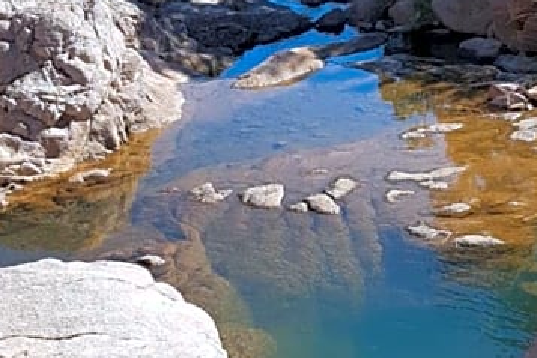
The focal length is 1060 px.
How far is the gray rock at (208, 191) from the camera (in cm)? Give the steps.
Endpoints: (192, 187), (226, 200)
Real size: about 29.6 cm
Apparent size = sqrt((226 - 192)^2 + (200 - 187)^2) = 36 px
Distance from the camera = focal length * real size / apparent size = 1060 * 29.6 / 36 = 871.6 cm
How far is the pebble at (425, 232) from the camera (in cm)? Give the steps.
Endpoints: (406, 227), (448, 238)
Real size: about 31.1 cm
Apparent size = sqrt((448 - 406)^2 + (238 - 227)^2) = 43 px
Distance from the camera = focal length * real size / apparent size = 1060 * 31.1 / 43 = 766.7 cm
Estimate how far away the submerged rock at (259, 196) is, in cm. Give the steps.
Endpoints: (240, 196), (284, 196)
Real size: about 35.5 cm
Apparent size = 284 - 240 = 44 px
Distance from the camera = focal length * real size / apparent size = 1060 * 35.5 / 44 = 855.2 cm
